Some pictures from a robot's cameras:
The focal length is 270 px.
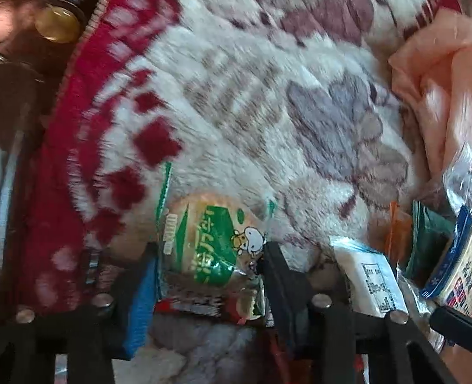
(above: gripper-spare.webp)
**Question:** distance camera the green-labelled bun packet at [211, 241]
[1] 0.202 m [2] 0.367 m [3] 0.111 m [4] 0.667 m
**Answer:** 3

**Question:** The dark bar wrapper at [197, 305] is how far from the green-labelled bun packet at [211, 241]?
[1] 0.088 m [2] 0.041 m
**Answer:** 2

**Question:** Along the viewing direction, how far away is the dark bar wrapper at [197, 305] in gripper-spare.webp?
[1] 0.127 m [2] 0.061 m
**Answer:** 1

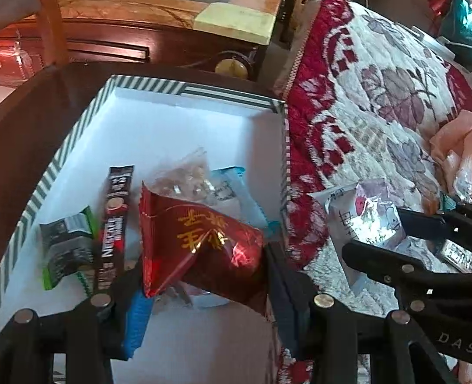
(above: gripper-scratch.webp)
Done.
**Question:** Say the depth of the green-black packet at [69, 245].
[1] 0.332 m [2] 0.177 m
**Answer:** 2

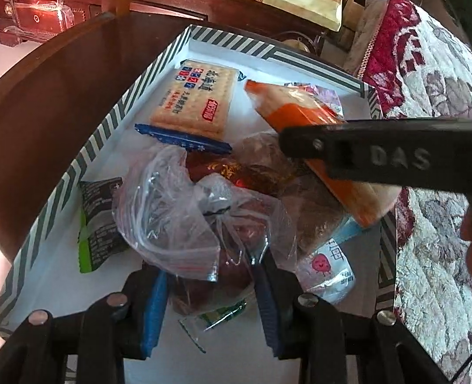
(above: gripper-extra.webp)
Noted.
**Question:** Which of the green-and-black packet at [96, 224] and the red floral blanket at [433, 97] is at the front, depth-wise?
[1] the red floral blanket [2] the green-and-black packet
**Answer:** 2

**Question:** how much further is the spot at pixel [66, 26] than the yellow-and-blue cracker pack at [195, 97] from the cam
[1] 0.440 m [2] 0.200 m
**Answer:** 1

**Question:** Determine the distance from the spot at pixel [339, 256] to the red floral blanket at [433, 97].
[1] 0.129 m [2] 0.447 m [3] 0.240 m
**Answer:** 2

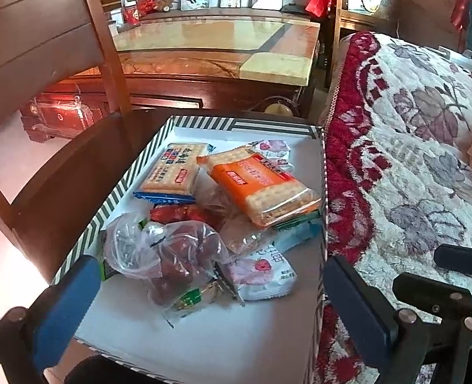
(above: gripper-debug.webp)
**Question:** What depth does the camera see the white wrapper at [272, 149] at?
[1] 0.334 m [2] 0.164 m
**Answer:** 1

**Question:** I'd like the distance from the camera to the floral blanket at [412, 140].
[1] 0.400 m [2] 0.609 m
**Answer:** 1

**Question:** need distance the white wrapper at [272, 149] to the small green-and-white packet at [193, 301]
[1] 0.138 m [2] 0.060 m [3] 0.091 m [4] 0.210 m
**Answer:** 4

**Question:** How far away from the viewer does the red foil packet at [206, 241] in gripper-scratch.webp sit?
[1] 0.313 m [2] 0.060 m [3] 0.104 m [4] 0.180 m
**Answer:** 3

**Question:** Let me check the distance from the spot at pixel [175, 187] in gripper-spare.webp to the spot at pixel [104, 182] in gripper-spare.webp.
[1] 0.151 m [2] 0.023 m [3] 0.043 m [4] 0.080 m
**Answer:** 3

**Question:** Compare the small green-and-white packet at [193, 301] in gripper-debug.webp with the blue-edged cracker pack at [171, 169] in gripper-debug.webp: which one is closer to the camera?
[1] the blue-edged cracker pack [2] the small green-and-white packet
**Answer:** 2

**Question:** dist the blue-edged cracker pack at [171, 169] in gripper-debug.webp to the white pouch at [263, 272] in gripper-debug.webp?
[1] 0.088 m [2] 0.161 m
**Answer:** 2

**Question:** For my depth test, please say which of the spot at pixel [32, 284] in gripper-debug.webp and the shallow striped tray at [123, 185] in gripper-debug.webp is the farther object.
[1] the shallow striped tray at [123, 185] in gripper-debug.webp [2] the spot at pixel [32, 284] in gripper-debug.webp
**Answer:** 2

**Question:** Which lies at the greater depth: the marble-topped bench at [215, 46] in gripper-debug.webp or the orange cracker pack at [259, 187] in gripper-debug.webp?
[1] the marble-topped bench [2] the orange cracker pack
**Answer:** 1

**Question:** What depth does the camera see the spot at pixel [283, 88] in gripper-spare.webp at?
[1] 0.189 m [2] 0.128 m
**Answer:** 1

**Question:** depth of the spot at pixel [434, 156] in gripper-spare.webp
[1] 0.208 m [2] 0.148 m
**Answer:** 1

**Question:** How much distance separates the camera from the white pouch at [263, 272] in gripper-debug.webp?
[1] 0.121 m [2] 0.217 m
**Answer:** 2

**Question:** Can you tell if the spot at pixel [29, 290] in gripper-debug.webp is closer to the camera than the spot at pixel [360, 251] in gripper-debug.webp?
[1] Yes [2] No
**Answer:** 2

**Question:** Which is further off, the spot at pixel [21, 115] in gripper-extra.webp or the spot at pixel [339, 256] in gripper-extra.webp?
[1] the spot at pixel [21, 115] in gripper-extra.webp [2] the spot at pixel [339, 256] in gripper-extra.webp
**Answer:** 1

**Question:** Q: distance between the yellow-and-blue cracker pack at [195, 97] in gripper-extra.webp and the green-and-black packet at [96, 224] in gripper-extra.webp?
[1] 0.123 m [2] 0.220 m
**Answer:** 1

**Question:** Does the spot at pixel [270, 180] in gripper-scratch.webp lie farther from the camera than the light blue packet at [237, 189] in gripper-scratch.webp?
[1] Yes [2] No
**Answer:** 1

